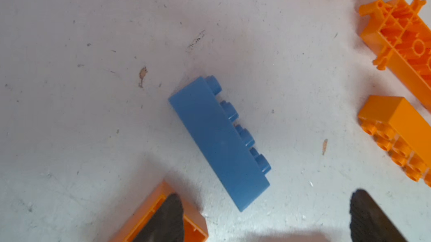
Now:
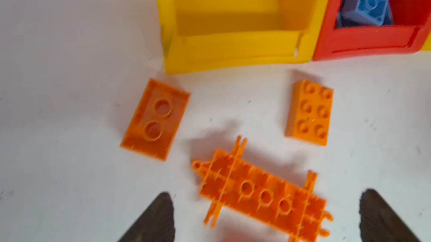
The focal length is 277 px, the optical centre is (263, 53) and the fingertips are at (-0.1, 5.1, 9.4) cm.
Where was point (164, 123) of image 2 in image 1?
out of view
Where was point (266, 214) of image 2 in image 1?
[430, 79]
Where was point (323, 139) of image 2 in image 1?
out of view
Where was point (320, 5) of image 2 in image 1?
out of view
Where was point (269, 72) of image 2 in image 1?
out of view
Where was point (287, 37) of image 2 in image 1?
out of view
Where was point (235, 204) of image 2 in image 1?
[406, 56]
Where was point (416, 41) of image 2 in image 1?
out of view
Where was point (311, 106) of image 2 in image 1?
out of view
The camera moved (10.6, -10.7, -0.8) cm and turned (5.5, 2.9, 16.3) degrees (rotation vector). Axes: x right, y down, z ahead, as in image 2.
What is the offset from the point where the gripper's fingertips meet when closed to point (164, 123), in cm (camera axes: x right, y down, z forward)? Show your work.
Match in image 1: out of view, so can't triangulate
Estimated depth ≈ 20.0 cm
Right of the camera ≈ -7.2 cm
Down from the camera ≈ 4.8 cm
From the fingertips = (right, down, depth) − fingertips = (-7.2, 4.8, 20.0) − (-0.1, 5.1, 9.4) = (-7.1, -0.3, 10.6) cm
Between the fingers? no
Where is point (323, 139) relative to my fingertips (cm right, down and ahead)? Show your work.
Match in image 1: out of view, so can't triangulate
Estimated depth ≈ 23.0 cm
Right of the camera ≈ 4.9 cm
Down from the camera ≈ 6.7 cm
From the fingertips = (right, down, depth) − fingertips = (4.9, 6.7, 23.0) − (-0.1, 5.1, 9.4) = (5.0, 1.6, 13.6) cm
Between the fingers? no
